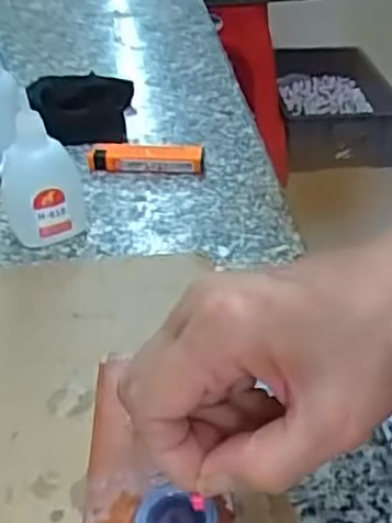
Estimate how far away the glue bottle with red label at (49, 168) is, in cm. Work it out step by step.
Endpoints: (21, 90), (52, 245)
Actual size ≈ 9.4 cm
Size in the image = sqrt((52 - 21)^2 + (245 - 90)^2) = 158 px
Focal length ≈ 700 px
Distance from the camera = focal length * actual size / size in the image = 700 * 9.4 / 158 = 41.6 cm
